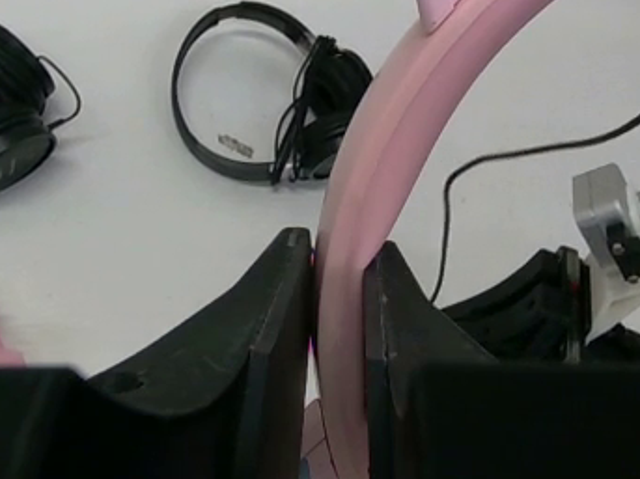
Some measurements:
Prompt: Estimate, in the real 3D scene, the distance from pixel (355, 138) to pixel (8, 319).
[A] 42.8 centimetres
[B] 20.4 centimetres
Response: A

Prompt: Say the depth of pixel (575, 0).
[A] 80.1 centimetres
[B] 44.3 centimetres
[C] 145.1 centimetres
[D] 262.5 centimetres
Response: A

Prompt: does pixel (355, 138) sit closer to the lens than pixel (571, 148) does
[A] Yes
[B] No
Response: A

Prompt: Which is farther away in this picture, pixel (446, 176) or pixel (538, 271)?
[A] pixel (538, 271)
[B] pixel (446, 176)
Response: B

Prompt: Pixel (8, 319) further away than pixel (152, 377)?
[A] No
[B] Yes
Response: B

